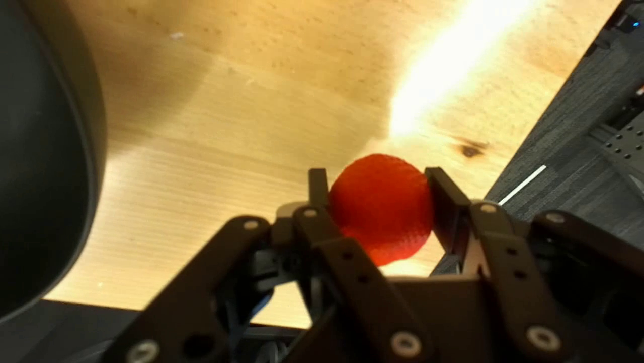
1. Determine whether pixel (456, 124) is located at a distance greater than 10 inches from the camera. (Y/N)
N.
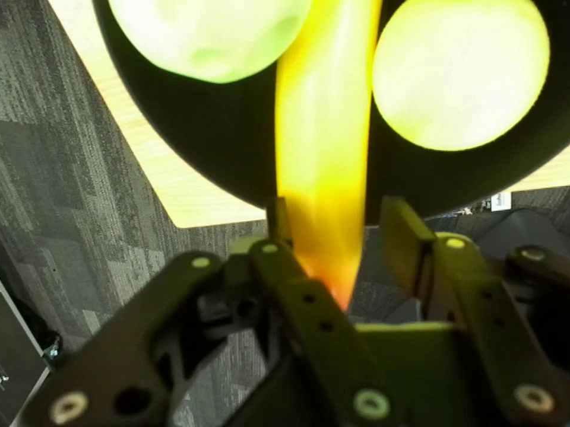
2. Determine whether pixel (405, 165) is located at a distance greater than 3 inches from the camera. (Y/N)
Y.
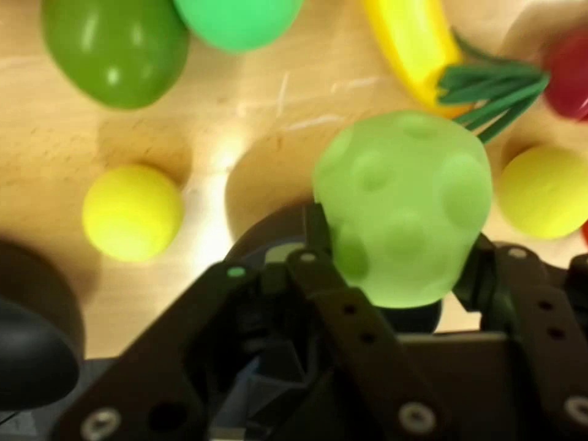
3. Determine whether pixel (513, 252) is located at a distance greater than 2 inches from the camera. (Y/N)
Y.
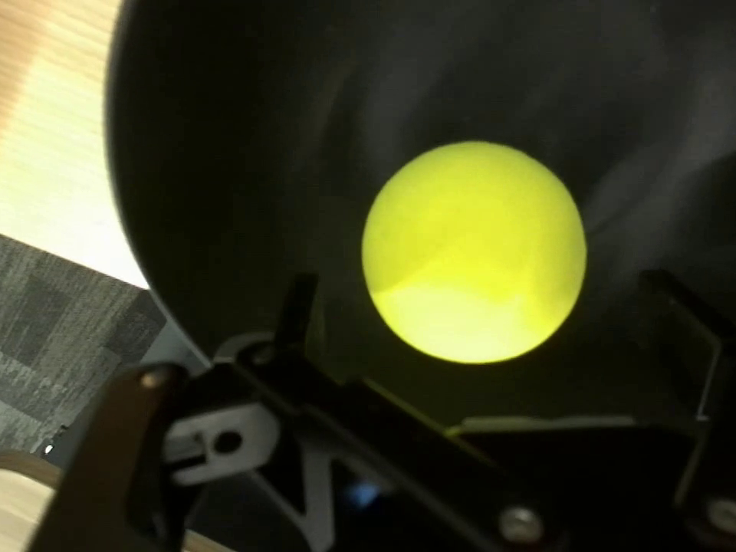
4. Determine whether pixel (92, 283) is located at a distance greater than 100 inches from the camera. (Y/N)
N.
